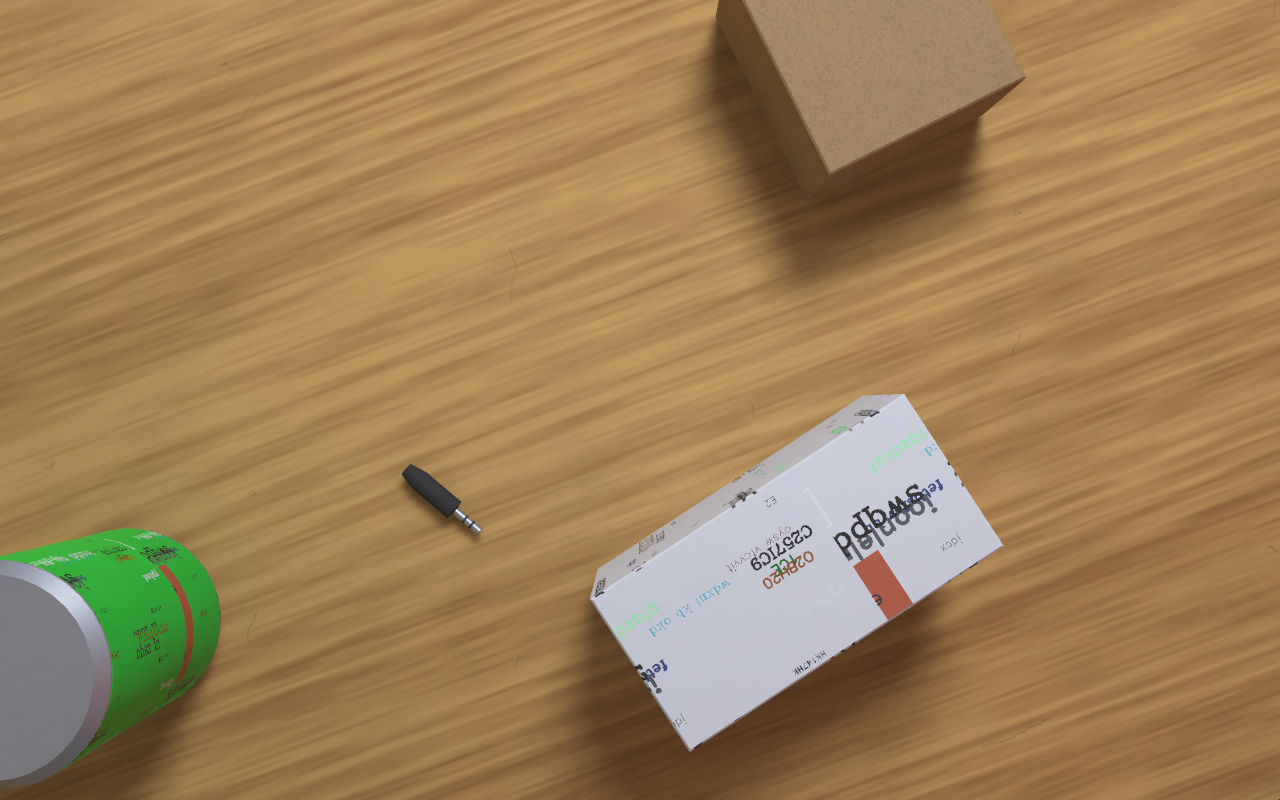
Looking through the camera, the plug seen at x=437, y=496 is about 0.49 metres away.
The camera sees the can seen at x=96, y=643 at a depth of 0.39 metres.
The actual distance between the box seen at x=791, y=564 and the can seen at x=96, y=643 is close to 0.23 metres.
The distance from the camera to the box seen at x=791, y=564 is 0.42 metres.
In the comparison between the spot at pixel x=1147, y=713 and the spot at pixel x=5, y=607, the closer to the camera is the spot at pixel x=5, y=607.
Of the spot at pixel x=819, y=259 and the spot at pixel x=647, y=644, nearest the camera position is the spot at pixel x=647, y=644.
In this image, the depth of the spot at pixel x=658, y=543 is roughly 0.45 metres.
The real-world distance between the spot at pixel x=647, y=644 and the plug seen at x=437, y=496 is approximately 0.12 metres.
